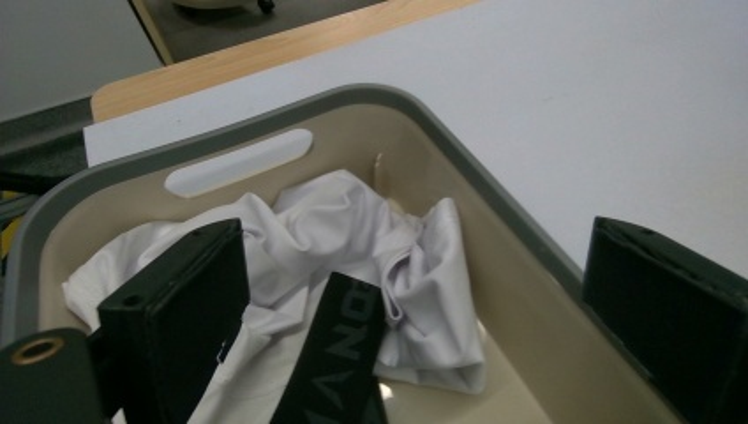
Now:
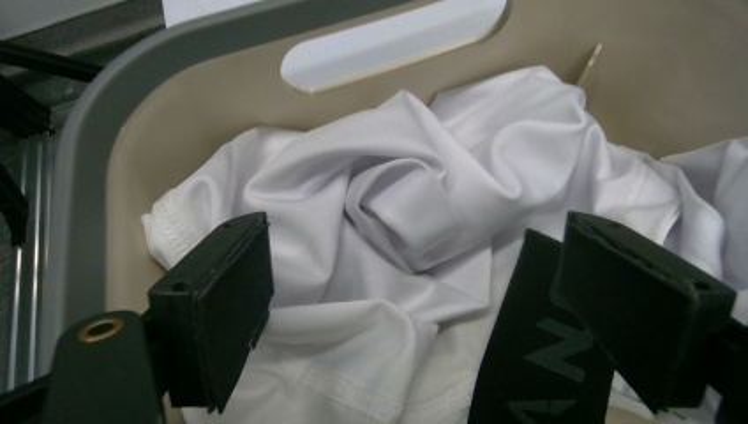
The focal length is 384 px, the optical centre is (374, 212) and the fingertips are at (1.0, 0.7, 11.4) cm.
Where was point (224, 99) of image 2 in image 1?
[125, 206]
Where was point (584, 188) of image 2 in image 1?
[368, 241]
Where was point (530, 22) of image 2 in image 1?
[330, 145]
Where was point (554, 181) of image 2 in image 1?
[337, 239]
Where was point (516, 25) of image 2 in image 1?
[321, 147]
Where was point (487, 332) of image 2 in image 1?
[303, 339]
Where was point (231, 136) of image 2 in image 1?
[132, 229]
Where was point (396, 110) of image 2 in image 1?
[241, 204]
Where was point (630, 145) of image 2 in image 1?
[413, 212]
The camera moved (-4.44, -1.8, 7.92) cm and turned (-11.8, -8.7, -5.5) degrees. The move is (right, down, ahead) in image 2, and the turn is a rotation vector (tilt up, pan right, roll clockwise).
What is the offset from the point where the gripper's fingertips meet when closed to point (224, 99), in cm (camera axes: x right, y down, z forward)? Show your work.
Same point in image 1: (125, 206)
Lens distortion: small
With the camera's turn undone = (125, 206) rotated by (11.8, 8.7, 5.5) degrees = (200, 109)
Shift in x = 200 − 224 = -24 px
Pixels from centre = 200 − 374 = -174 px
Depth = (focal length × move right − pixels from centre × move ahead) / shift = (384 × (-4.44) − (-174) × 7.92) / (-24) = (-1704.96 − (-1378.08)) / (-24) = -326.88 / (-24) = 13.6 cm
Right of the camera = (x − centre x) × depth / focal length = (224 − 374) × 13.6 / 384 = -5.3 cm
Down from the camera = (y − centre y) × depth / focal length = (99 − 212) × 13.6 / 384 = -4.0 cm
Offset = (right, down, depth) − fingertips = (-5.3, -4.0, 13.6) − (1.0, 0.7, 11.4) = (-6.3, -4.7, 2.2) cm
Would closing now pinch that exact spot? no
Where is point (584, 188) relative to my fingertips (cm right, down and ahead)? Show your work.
Same point in image 1: (368, 241)
Lens distortion: small
With the camera's turn undone = (368, 241) rotated by (11.8, 8.7, 5.5) degrees = (428, 164)
Shift in x = 428 − 584 = -156 px
Pixels from centre = 428 − 374 = 54 px
Depth = (focal length × move right − pixels from centre × move ahead) / shift = (384 × (-4.44) − 54 × 7.92) / (-156) = (-1704.96 − 427.68) / (-156) = -2132.64 / (-156) = 13.7 cm
Right of the camera = (x − centre x) × depth / focal length = (584 − 374) × 13.7 / 384 = 7.5 cm
Down from the camera = (y − centre y) × depth / focal length = (188 − 212) × 13.7 / 384 = -0.9 cm
Offset = (right, down, depth) − fingertips = (7.5, -0.9, 13.7) − (1.0, 0.7, 11.4) = (6.5, -1.6, 2.3) cm
Would closing now pinch that exact spot? no
